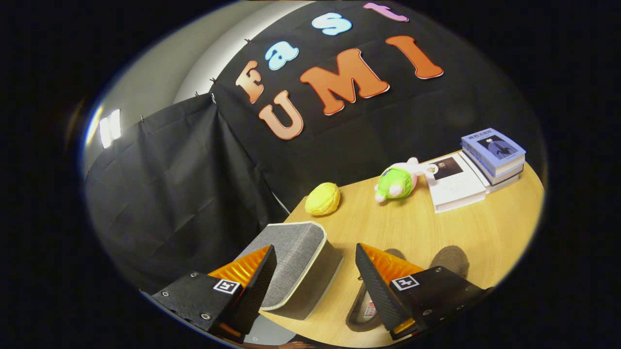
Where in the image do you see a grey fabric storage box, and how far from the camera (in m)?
(296, 264), 0.270 m

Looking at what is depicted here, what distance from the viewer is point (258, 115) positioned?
0.996 metres

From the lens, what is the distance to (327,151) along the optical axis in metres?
0.909

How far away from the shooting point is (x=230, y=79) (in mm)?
931

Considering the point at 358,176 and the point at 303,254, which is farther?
the point at 358,176

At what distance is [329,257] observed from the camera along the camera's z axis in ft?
1.199

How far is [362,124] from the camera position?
722 mm

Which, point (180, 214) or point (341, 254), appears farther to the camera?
point (180, 214)

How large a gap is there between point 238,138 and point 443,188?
1.405 metres

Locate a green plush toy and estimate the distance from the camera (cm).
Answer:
(395, 183), 42.6 cm

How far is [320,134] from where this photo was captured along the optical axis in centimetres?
87.0

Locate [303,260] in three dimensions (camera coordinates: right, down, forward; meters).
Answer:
(-0.023, 0.183, 0.284)

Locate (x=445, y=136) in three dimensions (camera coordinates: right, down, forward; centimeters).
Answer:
(61.2, -23.8, 53.4)

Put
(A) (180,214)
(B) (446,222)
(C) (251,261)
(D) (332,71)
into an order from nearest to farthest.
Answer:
(C) (251,261) → (B) (446,222) → (D) (332,71) → (A) (180,214)

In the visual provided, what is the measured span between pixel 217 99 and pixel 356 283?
5.798 ft

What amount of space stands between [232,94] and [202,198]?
97.5 centimetres

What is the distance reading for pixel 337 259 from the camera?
1.263 feet

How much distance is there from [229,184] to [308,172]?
612mm

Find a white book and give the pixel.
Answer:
(453,186)

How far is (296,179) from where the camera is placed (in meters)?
1.150
